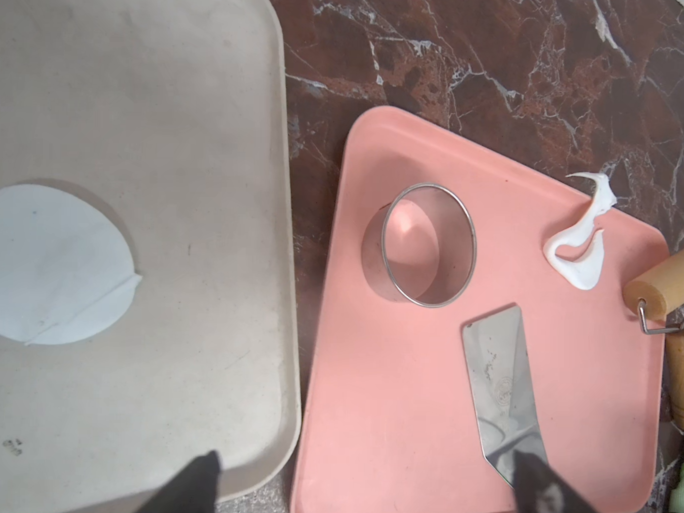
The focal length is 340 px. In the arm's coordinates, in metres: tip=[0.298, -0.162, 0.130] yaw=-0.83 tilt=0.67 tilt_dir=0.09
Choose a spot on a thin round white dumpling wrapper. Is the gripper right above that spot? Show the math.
Thin round white dumpling wrapper: at (39, 264)
Where the gripper would land: (279, 382)
Gap right in the image: about -0.110 m
Gap up in the image: about 0.061 m
Image right, in the arm's axes = (cos(yaw), sin(yaw)) = (cos(-0.83), sin(-0.83)) = (0.675, -0.738)
Image up, in the arm's axes = (-sin(yaw), cos(yaw)) = (0.738, 0.675)
Move = gap right * image right + gap up * image up = -0.110 * (0.675, -0.738) + 0.061 * (0.738, 0.675) = (-0.029, 0.122) m
Goal = tip + move = (0.298, -0.162) + (-0.029, 0.122) = (0.269, -0.040) m
Distance to move = sqrt((-0.029)^2 + 0.122^2) = 0.125 m
Lined up (within 0.02 m)? 0.125 >= 0.02, so no
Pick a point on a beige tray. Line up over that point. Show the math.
Beige tray: at (177, 112)
Where the gripper would land: (279, 382)
Gap right in the image: about -0.055 m
Gap up in the image: about 0.138 m
Image right, in the arm's axes = (cos(yaw), sin(yaw)) = (cos(-0.83), sin(-0.83)) = (0.675, -0.738)
Image up, in the arm's axes = (-sin(yaw), cos(yaw)) = (0.738, 0.675)
Move = gap right * image right + gap up * image up = -0.055 * (0.675, -0.738) + 0.138 * (0.738, 0.675) = (0.065, 0.134) m
Goal = tip + move = (0.298, -0.162) + (0.065, 0.134) = (0.363, -0.028) m
Distance to move = sqrt(0.065^2 + 0.134^2) = 0.149 m
Lined up before moving (within 0.02 m)? 0.149 >= 0.02, so no
